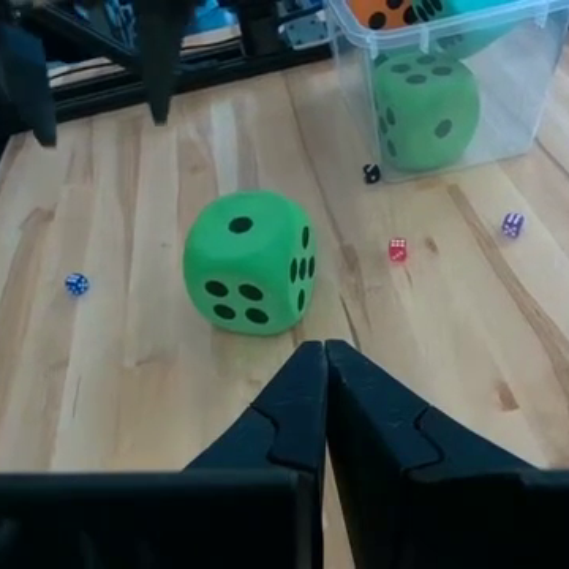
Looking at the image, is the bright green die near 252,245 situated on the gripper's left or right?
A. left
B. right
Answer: A.
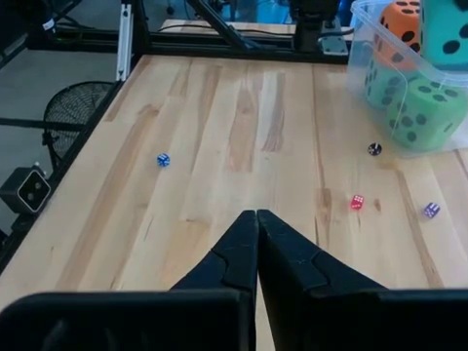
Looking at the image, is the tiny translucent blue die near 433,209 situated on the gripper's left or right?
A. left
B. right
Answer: B.
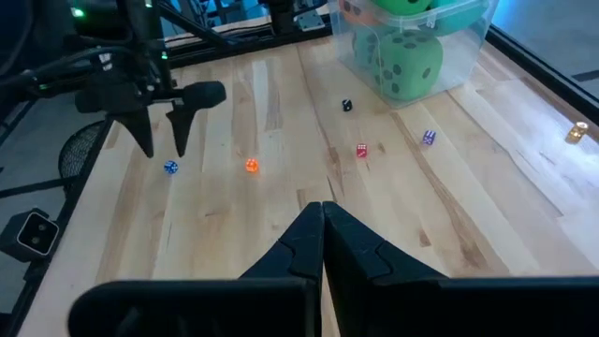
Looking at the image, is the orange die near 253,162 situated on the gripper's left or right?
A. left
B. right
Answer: A.
